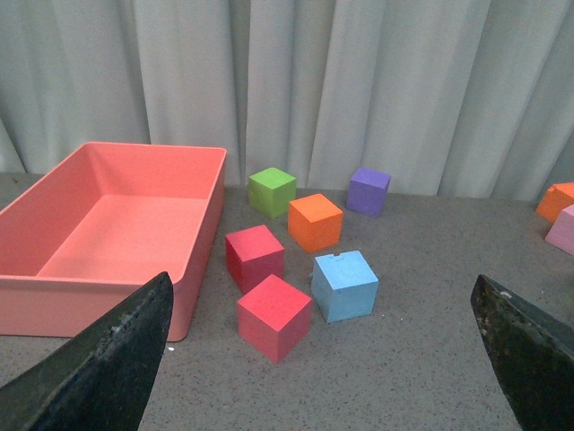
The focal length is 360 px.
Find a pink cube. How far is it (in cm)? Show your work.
Location: (273, 313)
Edge pixels: (251, 344), (294, 288)
Size in the image = sqrt((294 - 251)**2 + (344 - 288)**2) = 71 px
Actual size ~ 8.0 cm
Depth = focal length * actual size / size in the image = 360 * 8.0 / 71 = 40.6 cm
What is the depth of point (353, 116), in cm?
64.0
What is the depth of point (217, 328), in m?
0.427
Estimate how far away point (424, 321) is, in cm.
45.4
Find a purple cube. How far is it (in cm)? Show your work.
Location: (369, 184)
Edge pixels: (361, 212), (373, 170)
Size in the image = sqrt((373 - 361)**2 + (212 - 170)**2) = 44 px
Actual size ~ 8.0 cm
Depth = focal length * actual size / size in the image = 360 * 8.0 / 44 = 65.5 cm
